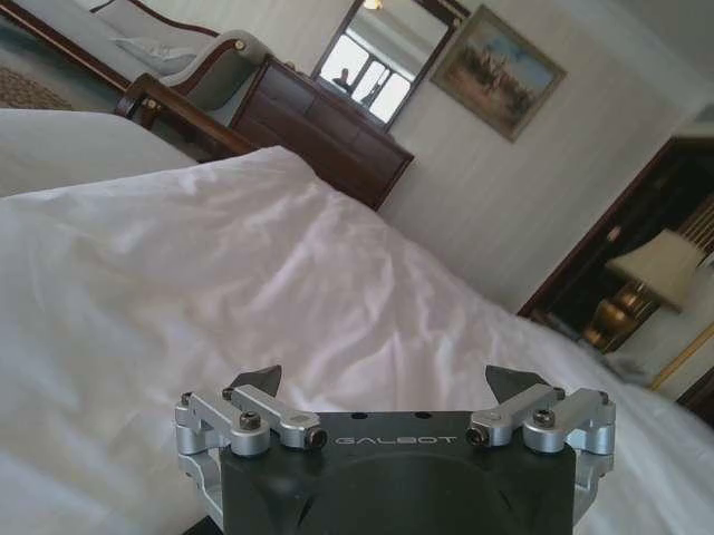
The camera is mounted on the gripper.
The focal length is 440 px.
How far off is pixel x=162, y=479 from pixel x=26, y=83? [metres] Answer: 2.89
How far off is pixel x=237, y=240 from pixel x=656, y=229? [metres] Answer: 3.56
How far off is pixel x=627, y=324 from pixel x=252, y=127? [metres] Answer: 2.55
